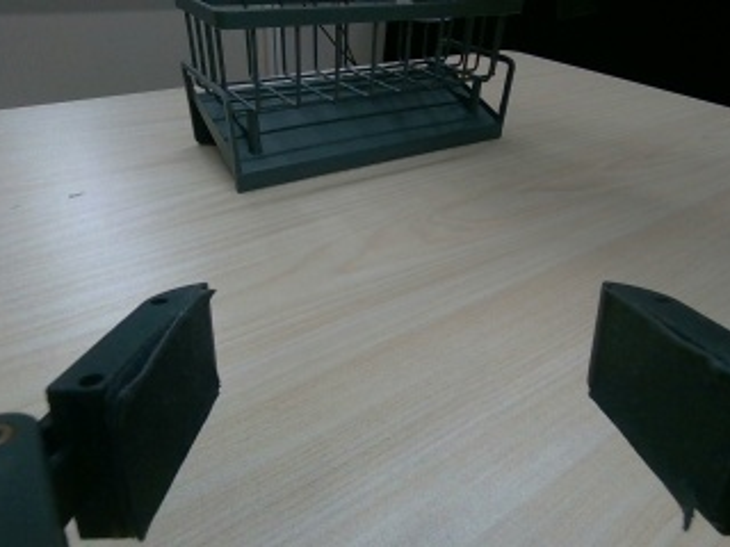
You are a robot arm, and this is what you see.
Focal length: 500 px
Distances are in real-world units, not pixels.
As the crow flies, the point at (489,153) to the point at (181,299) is 13.9 inches.
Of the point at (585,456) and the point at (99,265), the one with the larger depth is the point at (99,265).
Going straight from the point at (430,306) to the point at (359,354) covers 1.9 inches.
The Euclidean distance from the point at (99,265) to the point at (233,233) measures 2.8 inches.
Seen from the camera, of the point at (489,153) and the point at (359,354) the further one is the point at (489,153).
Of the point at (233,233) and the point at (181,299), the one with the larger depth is the point at (233,233).
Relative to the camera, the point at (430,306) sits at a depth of 9.2 inches.
